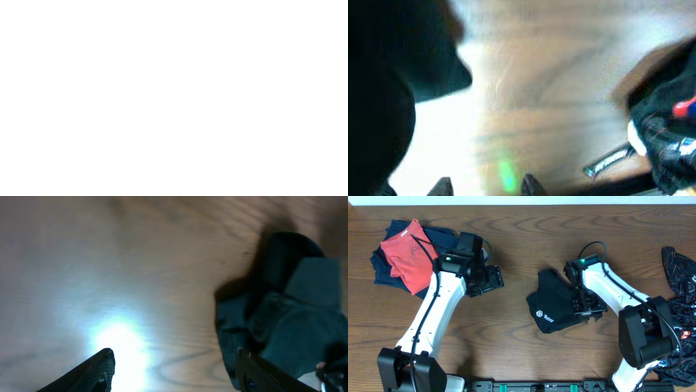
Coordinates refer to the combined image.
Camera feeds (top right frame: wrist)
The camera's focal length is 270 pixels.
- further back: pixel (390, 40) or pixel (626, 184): pixel (626, 184)
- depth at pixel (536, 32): 13.1 cm
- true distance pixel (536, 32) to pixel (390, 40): 6.6 cm
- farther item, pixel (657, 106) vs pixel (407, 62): pixel (657, 106)
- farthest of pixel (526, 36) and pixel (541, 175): pixel (541, 175)
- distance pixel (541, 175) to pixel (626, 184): 13.9 cm
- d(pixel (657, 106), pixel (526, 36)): 12.7 cm
